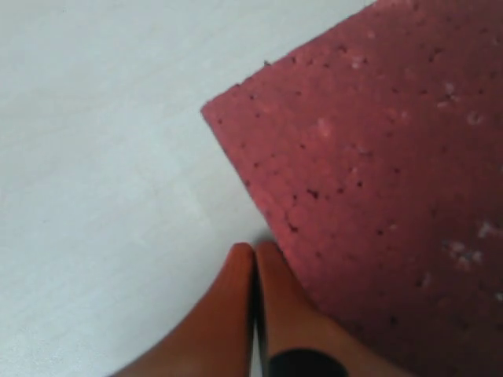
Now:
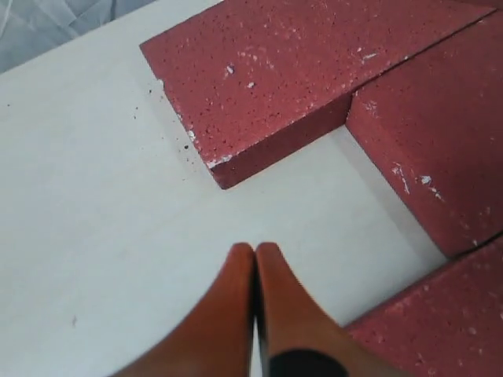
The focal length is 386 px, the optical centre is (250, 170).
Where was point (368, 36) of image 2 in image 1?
out of view
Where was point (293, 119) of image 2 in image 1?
out of view
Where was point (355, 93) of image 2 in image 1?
out of view
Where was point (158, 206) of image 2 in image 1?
out of view
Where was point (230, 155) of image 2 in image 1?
out of view
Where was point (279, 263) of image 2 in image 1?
on the gripper
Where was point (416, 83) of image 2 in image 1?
out of view
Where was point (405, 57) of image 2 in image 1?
out of view
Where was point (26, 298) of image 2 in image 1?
out of view
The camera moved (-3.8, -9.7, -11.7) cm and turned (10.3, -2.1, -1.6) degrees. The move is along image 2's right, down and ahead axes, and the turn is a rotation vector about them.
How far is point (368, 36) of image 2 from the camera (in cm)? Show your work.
Same point in image 1: out of view, so can't triangulate
Depth by eye ~ 27.6 cm
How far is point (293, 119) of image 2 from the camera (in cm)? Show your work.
Same point in image 1: out of view, so can't triangulate
Depth by eye ~ 25.9 cm
